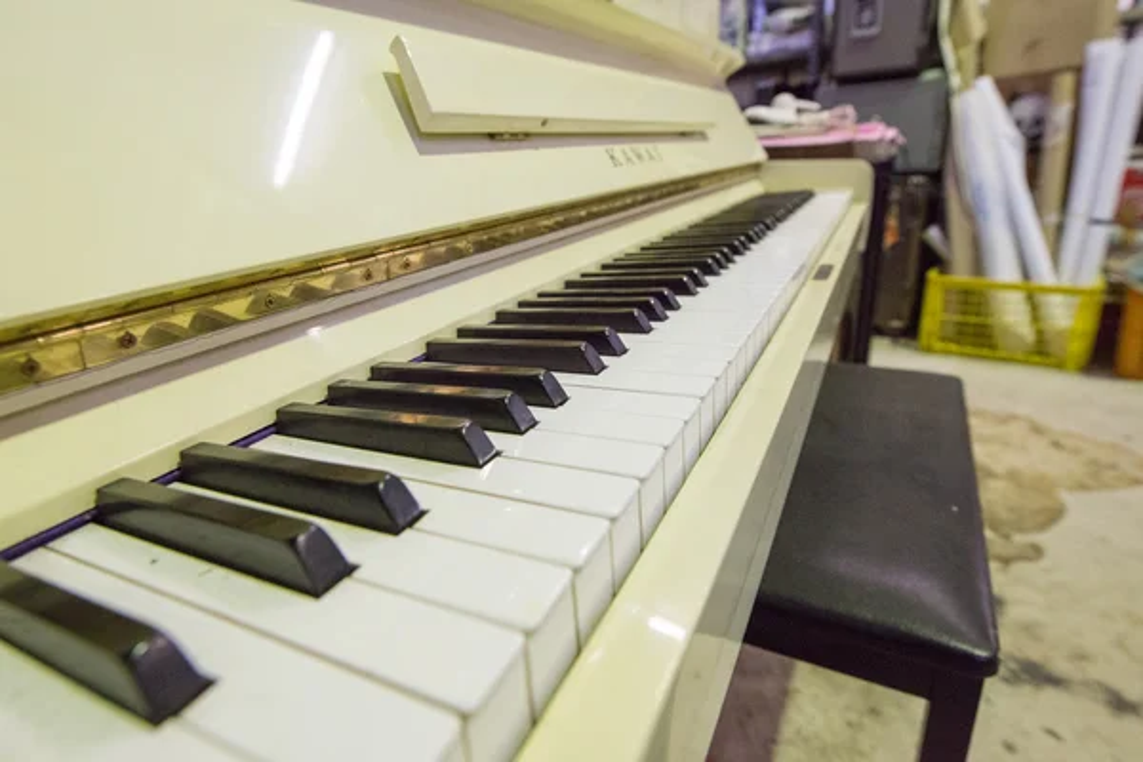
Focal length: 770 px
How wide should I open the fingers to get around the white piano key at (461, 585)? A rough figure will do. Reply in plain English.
Around 2 centimeters, I'd say.

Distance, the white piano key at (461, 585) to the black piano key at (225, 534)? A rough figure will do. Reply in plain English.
Looks like 8 centimeters.

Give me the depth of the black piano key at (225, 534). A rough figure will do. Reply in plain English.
It's about 24 centimeters away.

